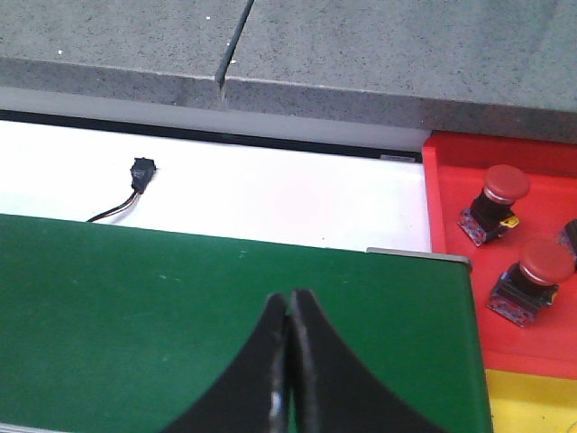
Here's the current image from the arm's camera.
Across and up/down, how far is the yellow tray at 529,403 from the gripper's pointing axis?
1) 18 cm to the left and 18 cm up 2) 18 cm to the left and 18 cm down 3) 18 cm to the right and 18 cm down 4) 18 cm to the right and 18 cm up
3
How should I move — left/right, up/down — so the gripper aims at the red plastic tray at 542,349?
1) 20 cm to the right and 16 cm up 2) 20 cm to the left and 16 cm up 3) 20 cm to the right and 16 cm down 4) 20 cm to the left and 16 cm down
3
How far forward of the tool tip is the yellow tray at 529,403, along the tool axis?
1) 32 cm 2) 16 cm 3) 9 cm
2
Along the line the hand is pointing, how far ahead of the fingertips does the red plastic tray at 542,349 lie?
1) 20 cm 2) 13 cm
1
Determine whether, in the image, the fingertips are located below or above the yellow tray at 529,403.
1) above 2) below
1
